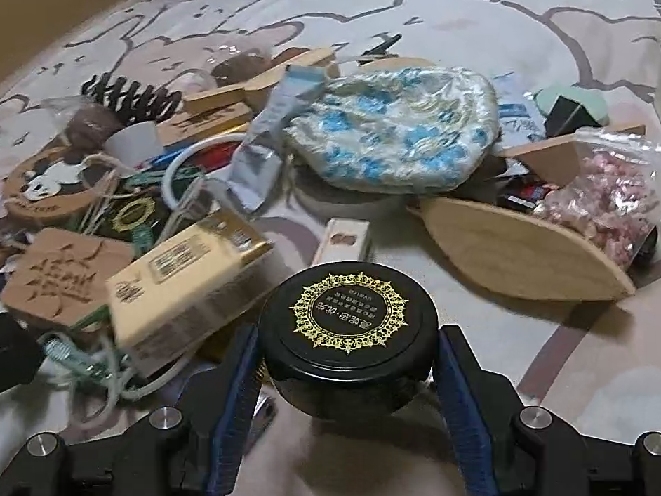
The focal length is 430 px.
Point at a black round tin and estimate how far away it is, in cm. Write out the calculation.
Location: (347, 332)
Edges: (259, 341), (436, 341)
Size in pixels = 436 − 259 = 177 px
True size ≈ 4.5 cm
Depth = focal length × true size / size in pixels = 430 × 4.5 / 177 = 10.9 cm
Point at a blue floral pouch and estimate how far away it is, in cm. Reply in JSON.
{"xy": [406, 129], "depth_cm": 20.5}
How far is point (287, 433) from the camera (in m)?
0.147
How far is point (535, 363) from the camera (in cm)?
14.5
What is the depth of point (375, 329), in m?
0.108
